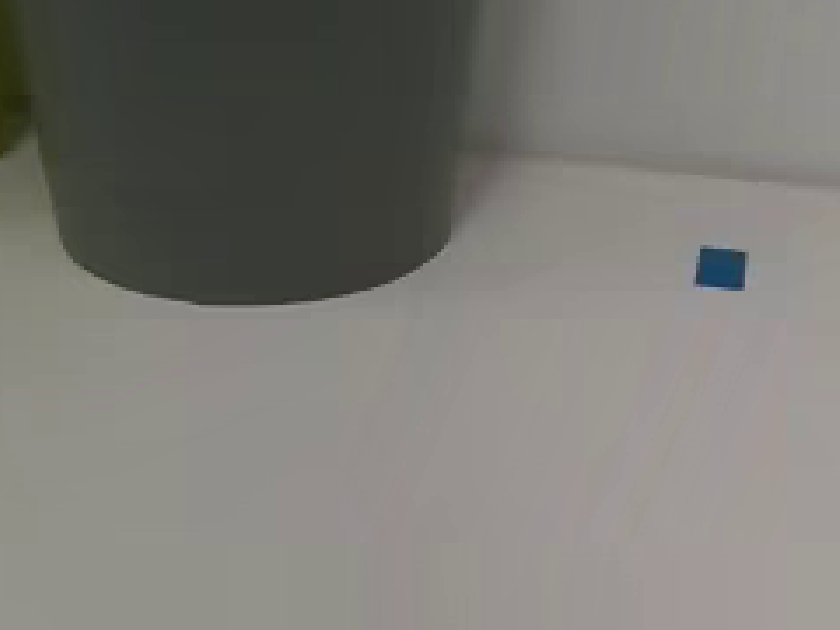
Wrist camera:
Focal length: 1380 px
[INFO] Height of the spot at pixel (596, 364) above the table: 0 cm.
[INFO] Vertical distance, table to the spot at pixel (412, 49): 9 cm.
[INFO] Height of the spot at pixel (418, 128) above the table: 6 cm.
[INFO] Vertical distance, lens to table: 22 cm.
